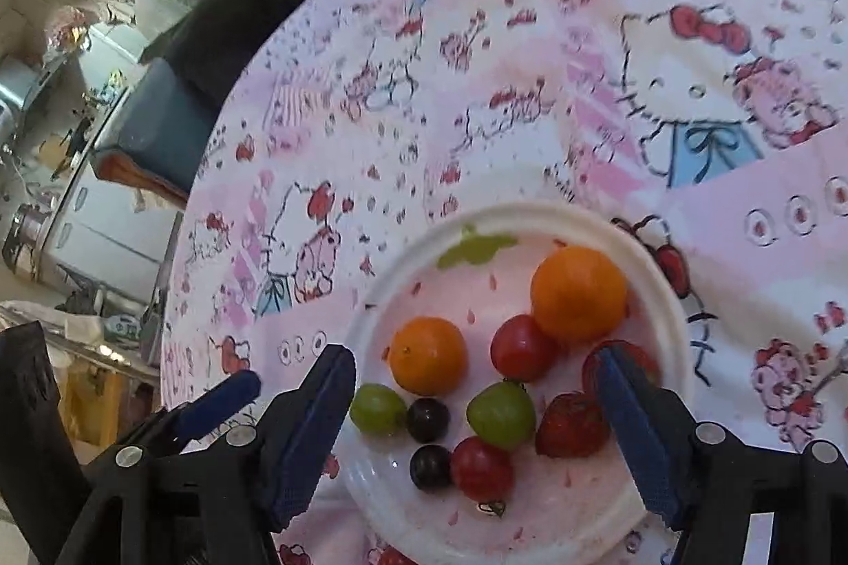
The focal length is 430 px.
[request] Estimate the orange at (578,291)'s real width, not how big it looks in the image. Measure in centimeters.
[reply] 4.2cm
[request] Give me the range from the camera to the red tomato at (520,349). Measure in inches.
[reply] 7.6in
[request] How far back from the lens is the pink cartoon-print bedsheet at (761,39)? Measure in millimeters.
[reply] 181mm
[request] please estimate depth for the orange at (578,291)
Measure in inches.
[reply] 6.8in
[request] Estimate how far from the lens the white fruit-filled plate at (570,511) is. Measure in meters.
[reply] 0.161m
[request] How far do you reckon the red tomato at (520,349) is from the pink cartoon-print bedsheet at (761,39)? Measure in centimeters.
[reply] 21.9cm
